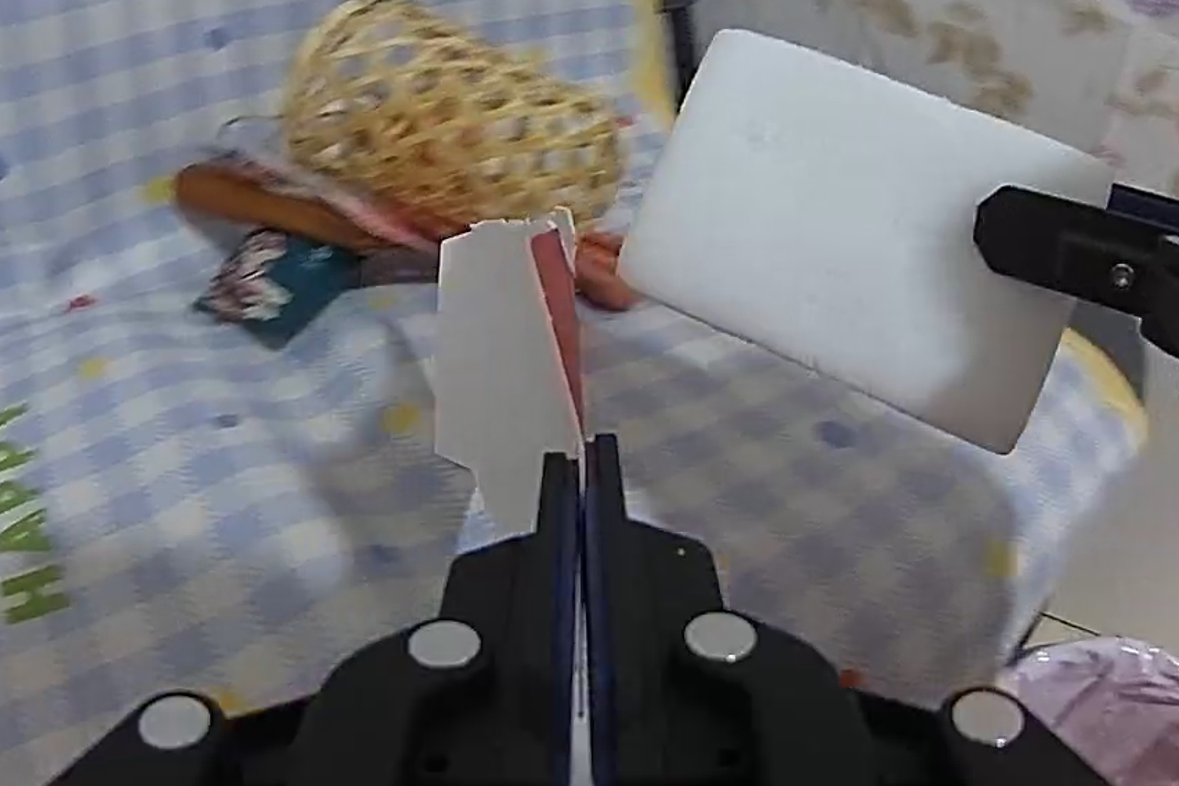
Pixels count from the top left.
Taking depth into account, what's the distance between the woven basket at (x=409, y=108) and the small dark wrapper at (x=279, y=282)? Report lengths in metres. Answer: Roughly 0.088 metres.
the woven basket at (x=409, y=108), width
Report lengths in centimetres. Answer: Roughly 7.4 centimetres.
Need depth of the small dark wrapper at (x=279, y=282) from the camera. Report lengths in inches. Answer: Roughly 13.1 inches.
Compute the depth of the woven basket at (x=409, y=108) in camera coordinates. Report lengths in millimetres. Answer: Roughly 332 millimetres.
